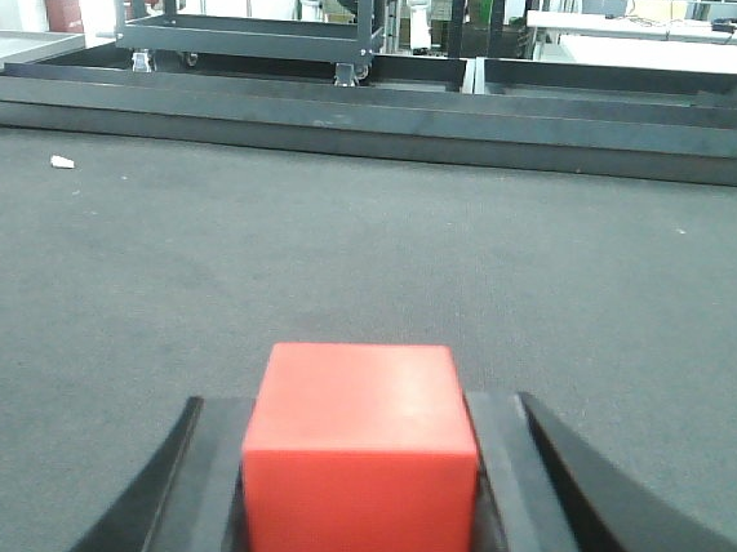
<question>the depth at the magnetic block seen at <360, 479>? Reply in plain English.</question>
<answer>The photo places the magnetic block seen at <360, 479> at a depth of 9.0 cm.</answer>
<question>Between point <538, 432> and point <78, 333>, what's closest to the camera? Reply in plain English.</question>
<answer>The nearer to the camera, of point <538, 432> and point <78, 333>, is point <538, 432>.</answer>
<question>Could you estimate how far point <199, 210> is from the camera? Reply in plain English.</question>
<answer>Point <199, 210> is at a depth of 75.7 cm.</answer>
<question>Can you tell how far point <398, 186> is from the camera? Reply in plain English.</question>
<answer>Along the camera's viewing axis, point <398, 186> is 85.1 cm out.</answer>
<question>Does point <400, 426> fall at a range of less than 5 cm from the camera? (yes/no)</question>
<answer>No</answer>
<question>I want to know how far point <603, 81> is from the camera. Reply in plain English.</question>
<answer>The distance between the lens and point <603, 81> is 155.6 cm.</answer>
